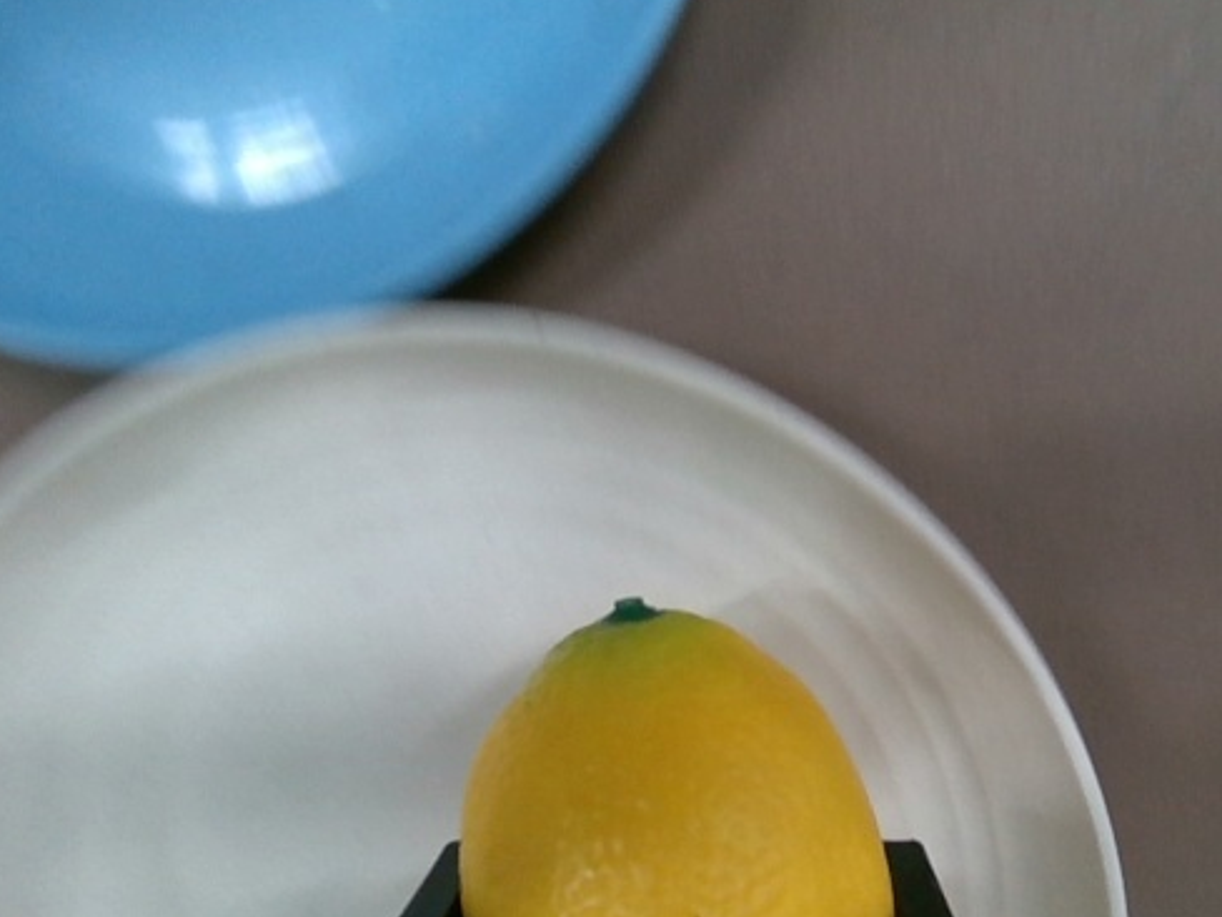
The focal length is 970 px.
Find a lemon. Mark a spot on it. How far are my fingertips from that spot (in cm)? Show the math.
Where the fingertips would meet: pixel (686, 880), depth ≈ 16.4 cm
Lemon: pixel (679, 900), depth ≈ 10.8 cm
Forward = object depth - fingertip depth = 10.8 - 16.4 = -5.6 cm
Right of the fingertips ≈ 0.3 cm
Down from the fingertips ≈ -1.8 cm
Straight-line distance = sqrt(forward^2 + right^2 + down^2) = sqrt((-5.6)^2 + 0.3^2 + (-1.8)^2) = 5.9 cm
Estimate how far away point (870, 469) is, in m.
0.171
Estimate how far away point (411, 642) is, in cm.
17.6
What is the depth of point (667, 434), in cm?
16.9
